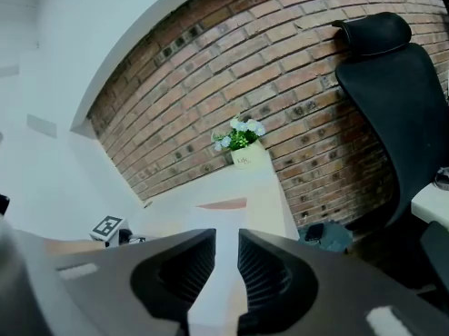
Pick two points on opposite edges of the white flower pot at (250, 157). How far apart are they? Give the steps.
Physical size ≈ 12.0 cm
Edges: (233, 163), (264, 150)
Size in the image = √((264 − 233)² + (163 − 150)²) = 34 px
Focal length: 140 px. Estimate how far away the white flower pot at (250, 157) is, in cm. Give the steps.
Distance from the camera = focal length × physical size ÷ size in the image = 140 × 12.0 ÷ 34 = 49.4 cm
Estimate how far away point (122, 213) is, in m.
0.712
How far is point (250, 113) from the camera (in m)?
0.507
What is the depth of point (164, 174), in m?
0.714
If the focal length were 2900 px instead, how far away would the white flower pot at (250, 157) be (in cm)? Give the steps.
Distance from the camera = focal length × physical size ÷ size in the image = 2900 × 12.0 ÷ 34 = 1023.5 cm
